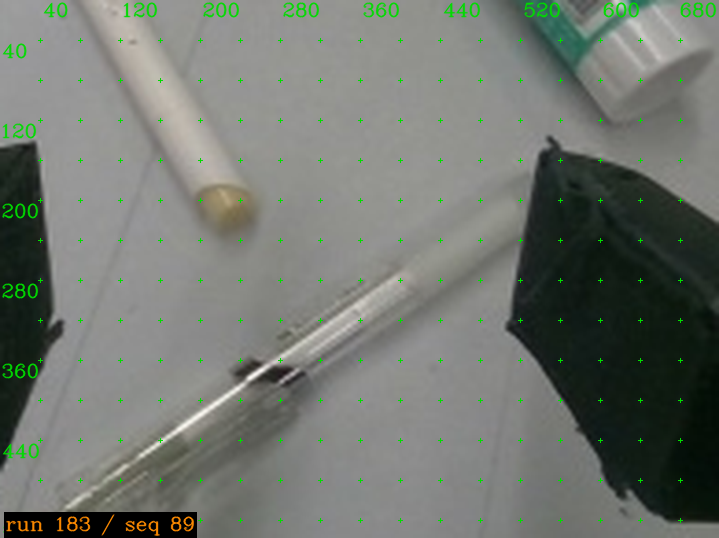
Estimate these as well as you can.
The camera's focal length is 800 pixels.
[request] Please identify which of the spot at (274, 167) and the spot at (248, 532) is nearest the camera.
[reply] The spot at (248, 532).
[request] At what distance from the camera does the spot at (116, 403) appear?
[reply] 16.5 cm.
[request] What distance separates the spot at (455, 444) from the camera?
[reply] 16.9 cm.
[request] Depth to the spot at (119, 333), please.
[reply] 17.1 cm.
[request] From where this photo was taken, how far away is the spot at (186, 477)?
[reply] 16.1 cm.
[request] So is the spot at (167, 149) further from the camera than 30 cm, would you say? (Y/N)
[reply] N.
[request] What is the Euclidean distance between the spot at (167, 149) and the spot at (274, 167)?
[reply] 2.6 cm.
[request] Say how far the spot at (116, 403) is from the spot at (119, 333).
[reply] 1.6 cm.
